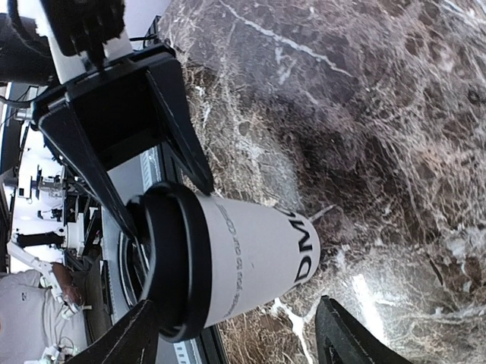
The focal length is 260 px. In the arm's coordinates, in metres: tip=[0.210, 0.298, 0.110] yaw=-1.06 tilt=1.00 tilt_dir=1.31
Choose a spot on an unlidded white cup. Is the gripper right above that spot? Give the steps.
Unlidded white cup: at (226, 257)
Where the gripper would land: (347, 275)
Error right in the picture ≈ -0.011 m
Error up in the picture ≈ 0.022 m
Picture right, in the arm's axes = (cos(yaw), sin(yaw)) = (cos(-1.06), sin(-1.06)) = (0.489, -0.872)
Picture up, in the arm's axes = (-sin(yaw), cos(yaw)) = (0.872, 0.489)
Move = error right * picture right + error up * picture up = -0.011 * (0.489, -0.872) + 0.022 * (0.872, 0.489) = (0.014, 0.020) m
New position = tip + move = (0.210, 0.298) + (0.014, 0.020) = (0.224, 0.318) m
Length of the move = sqrt(0.014^2 + 0.020^2) = 0.024 m
Lined up (within 0.02 m)? 0.024 >= 0.02, so no
